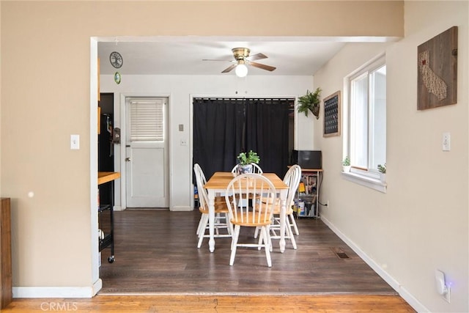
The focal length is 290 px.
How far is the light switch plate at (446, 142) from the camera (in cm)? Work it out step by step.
Endpoints: (446, 132), (446, 151)
Physical size ≈ 10.8 cm
Size in the image = 151 - 132 = 19 px
Distance from the camera = focal length × physical size / size in the image = 290 × 10.8 / 19 = 164.8 cm
